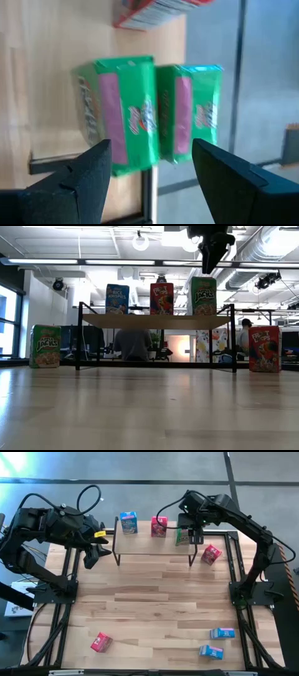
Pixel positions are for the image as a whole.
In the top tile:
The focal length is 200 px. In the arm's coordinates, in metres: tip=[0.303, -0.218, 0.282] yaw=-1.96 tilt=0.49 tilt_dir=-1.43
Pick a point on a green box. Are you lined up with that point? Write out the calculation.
Green box: pixel (118, 118)
Where the gripper would land: (141, 139)
Offset right in the picture: about -0.014 m
Offset up in the picture: about 0.014 m
Picture right, in the arm's axes = (cos(yaw), sin(yaw)) = (cos(-1.96), sin(-1.96)) = (-0.379, -0.925)
Picture up, in the arm's axes = (-sin(yaw), cos(yaw)) = (0.925, -0.379)
Move = offset right * picture right + offset up * picture up = -0.014 * (-0.379, -0.925) + 0.014 * (0.925, -0.379) = (0.018, 0.008) m
Goal = tip + move = (0.303, -0.218) + (0.018, 0.008) = (0.321, -0.210) m
Distance to move = sqrt(0.018^2 + 0.008^2) = 0.01970 m
Lined up (within 0.02 m)? 0.01970 < 0.02, so yes
